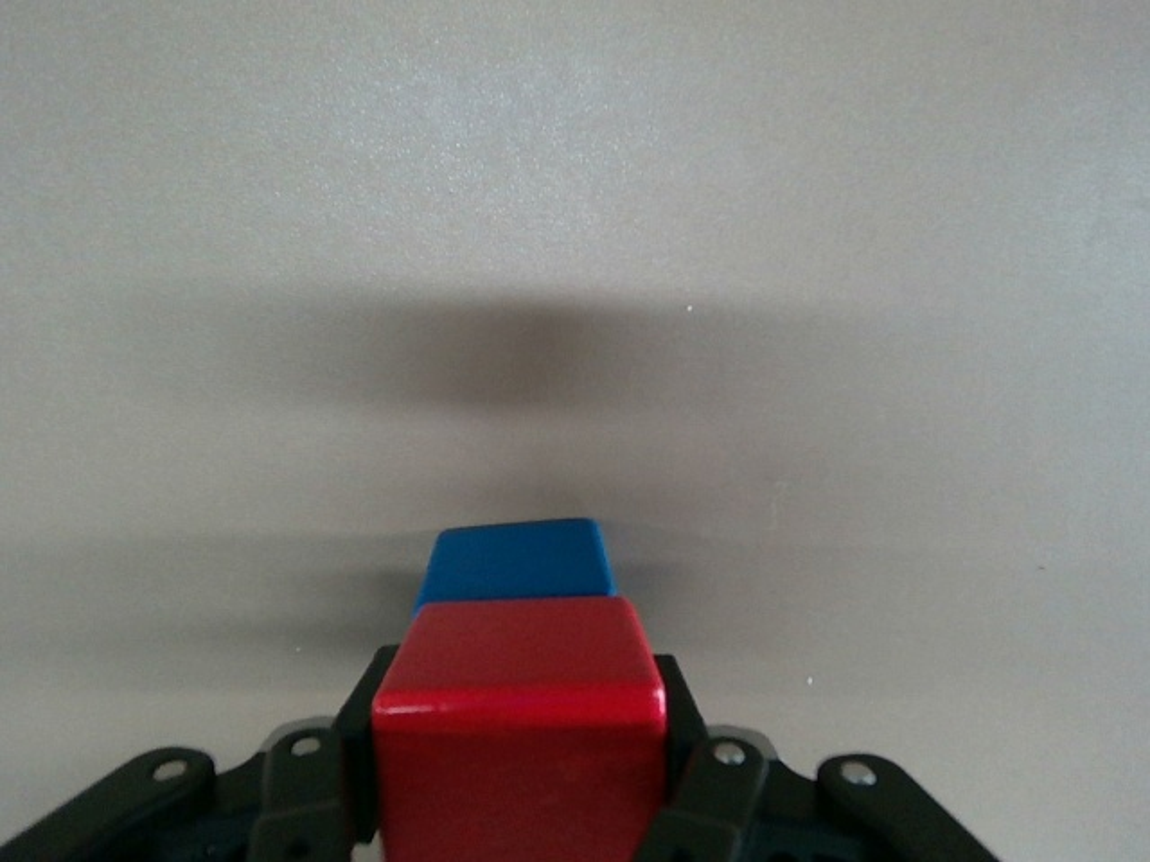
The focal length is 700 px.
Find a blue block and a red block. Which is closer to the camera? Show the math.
Blue block: pixel (536, 557), depth ≈ 18.8 cm
Red block: pixel (521, 708), depth ≈ 11.9 cm
Depths: 11.9 < 18.8
Closer to the camera: red block
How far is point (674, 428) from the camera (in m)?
0.207
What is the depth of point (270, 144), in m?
0.179
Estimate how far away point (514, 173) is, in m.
0.186
